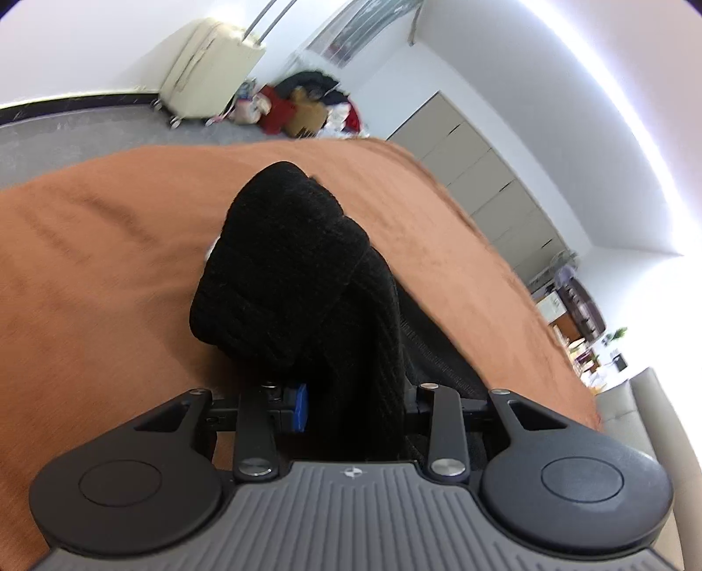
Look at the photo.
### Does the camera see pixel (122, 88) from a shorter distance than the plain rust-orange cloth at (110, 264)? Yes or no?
No.

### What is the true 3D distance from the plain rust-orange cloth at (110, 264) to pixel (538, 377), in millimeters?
Somewhere around 961 mm.

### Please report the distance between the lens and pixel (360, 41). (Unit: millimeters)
Estimated at 2115 mm.

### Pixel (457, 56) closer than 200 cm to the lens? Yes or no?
No.

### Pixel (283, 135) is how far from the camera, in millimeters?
It's roughly 2041 mm from the lens.

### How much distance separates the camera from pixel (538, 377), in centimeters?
79.5 cm from the camera.

